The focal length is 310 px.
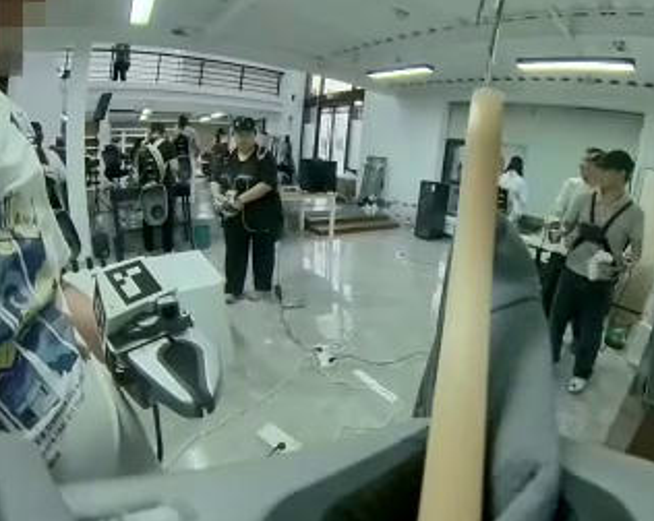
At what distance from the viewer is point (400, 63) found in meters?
4.152

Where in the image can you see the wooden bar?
(456,329)

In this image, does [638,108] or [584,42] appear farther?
[638,108]

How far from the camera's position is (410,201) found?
5.694m

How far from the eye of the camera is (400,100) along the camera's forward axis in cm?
546.2

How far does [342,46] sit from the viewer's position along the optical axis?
13.400ft

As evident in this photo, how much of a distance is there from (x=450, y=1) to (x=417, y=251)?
322.2 cm

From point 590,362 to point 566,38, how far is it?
278.6 cm

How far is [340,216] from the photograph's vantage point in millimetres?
5586

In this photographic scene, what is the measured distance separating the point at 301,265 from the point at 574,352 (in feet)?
9.774

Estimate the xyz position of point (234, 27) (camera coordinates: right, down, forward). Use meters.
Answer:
(-1.401, -2.890, 3.738)

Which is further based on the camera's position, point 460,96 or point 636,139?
point 460,96

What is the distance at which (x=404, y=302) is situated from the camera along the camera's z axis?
2880mm

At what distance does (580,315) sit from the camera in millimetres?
1478

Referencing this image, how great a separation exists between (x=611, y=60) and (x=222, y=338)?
3731mm

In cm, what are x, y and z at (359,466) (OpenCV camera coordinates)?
(0.4, 4.9, 6.9)

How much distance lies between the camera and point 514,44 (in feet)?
8.629
